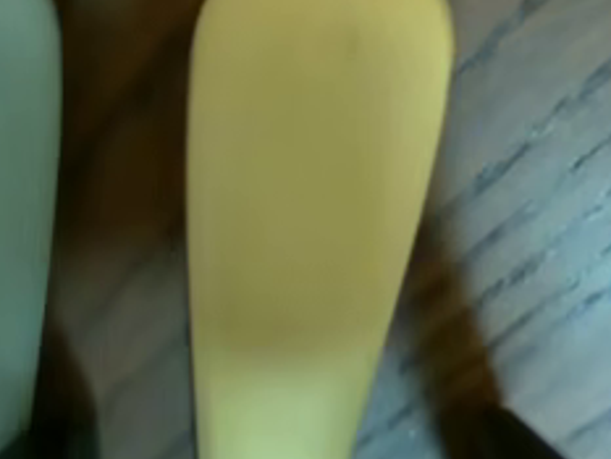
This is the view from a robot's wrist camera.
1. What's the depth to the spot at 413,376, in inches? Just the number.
3.7
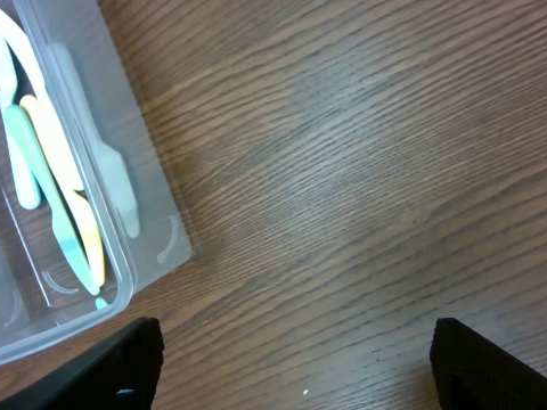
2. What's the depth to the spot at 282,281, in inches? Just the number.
11.2
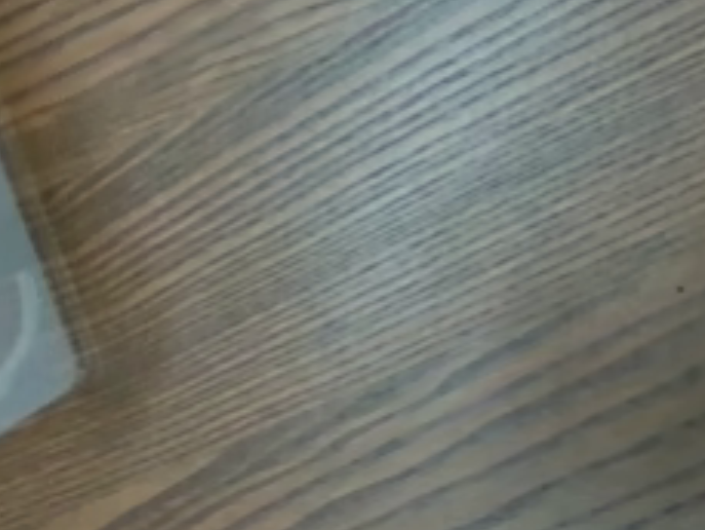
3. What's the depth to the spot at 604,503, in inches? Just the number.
10.5
